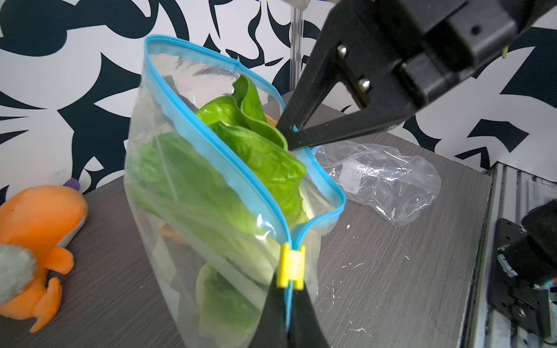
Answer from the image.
1. State how much farther from the camera the spot at pixel (x=458, y=170) is than the spot at pixel (x=145, y=15).
106 millimetres, approximately.
2. Find the depth of the spot at pixel (x=53, y=203).
About 326 millimetres.
3. please estimate depth for the spot at pixel (x=458, y=168)
The camera is 531 millimetres from the spot at pixel (x=458, y=168).
4. The spot at pixel (x=162, y=311) vs the spot at pixel (x=361, y=204): is the first one nearer the camera?
Yep
5. Depth estimate for the spot at pixel (x=384, y=259), please.
The spot at pixel (x=384, y=259) sits about 363 millimetres away.
6. How far off is the spot at pixel (x=384, y=259) from the spot at pixel (x=361, y=204)?
Straight line: 117 millimetres.
